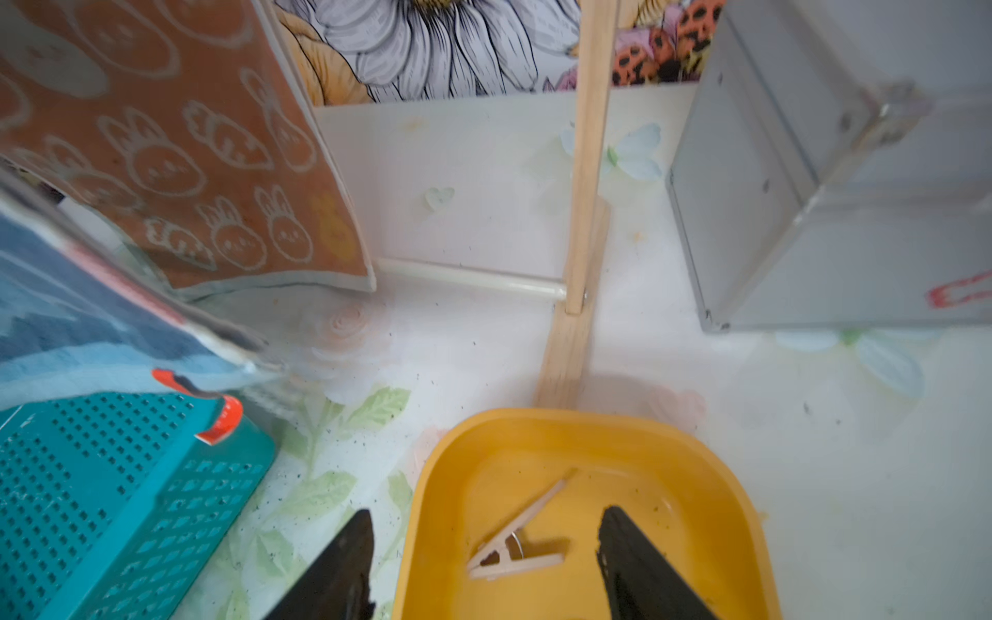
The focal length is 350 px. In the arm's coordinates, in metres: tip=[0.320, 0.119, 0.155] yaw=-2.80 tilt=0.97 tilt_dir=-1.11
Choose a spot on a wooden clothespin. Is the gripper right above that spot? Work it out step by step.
Wooden clothespin: at (523, 520)
Where the gripper would land: (527, 525)
Gap right in the picture: about -0.001 m
Gap up in the picture: about 0.003 m
Picture right, in the arm's axes = (cos(yaw), sin(yaw)) = (cos(-2.80), sin(-2.80)) = (-0.942, -0.335)
Picture up, in the arm's axes = (-sin(yaw), cos(yaw)) = (0.335, -0.942)
Move = gap right * picture right + gap up * picture up = -0.001 * (-0.942, -0.335) + 0.003 * (0.335, -0.942) = (0.002, -0.002) m
Target = tip + move = (0.320, 0.119) + (0.002, -0.002) = (0.322, 0.117) m
Distance to move = sqrt(0.002^2 + (-0.002)^2) = 0.003 m
Lined up (within 0.02 m)? 0.003 < 0.02, so yes
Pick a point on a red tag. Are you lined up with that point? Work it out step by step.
Red tag: at (220, 421)
Where the gripper would land: (527, 525)
Gap right in the picture: about -0.153 m
Gap up in the picture: about 0.043 m
Picture right, in the arm's axes = (cos(yaw), sin(yaw)) = (cos(-2.80), sin(-2.80)) = (-0.942, -0.335)
Picture up, in the arm's axes = (-sin(yaw), cos(yaw)) = (0.335, -0.942)
Move = gap right * picture right + gap up * picture up = -0.153 * (-0.942, -0.335) + 0.043 * (0.335, -0.942) = (0.159, 0.011) m
Target = tip + move = (0.320, 0.119) + (0.159, 0.011) = (0.479, 0.130) m
Distance to move = sqrt(0.159^2 + 0.011^2) = 0.159 m
Lined up (within 0.02 m)? 0.159 >= 0.02, so no
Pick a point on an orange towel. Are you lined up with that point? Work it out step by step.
Orange towel: at (160, 145)
Where the gripper would land: (527, 525)
Gap right in the picture: about -0.254 m
Gap up in the picture: about 0.231 m
Picture right, in the arm's axes = (cos(yaw), sin(yaw)) = (cos(-2.80), sin(-2.80)) = (-0.942, -0.335)
Picture up, in the arm's axes = (-sin(yaw), cos(yaw)) = (0.335, -0.942)
Move = gap right * picture right + gap up * picture up = -0.254 * (-0.942, -0.335) + 0.231 * (0.335, -0.942) = (0.317, -0.133) m
Target = tip + move = (0.320, 0.119) + (0.317, -0.133) = (0.637, -0.014) m
Distance to move = sqrt(0.317^2 + (-0.133)^2) = 0.344 m
Lined up (within 0.02 m)? 0.344 >= 0.02, so no
